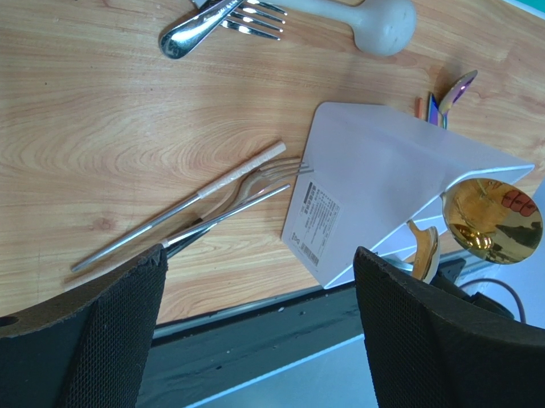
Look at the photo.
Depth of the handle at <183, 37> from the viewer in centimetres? ~21.7 centimetres
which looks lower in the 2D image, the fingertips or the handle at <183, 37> The fingertips
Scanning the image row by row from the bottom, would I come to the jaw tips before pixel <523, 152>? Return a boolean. True
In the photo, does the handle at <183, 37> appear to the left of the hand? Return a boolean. True
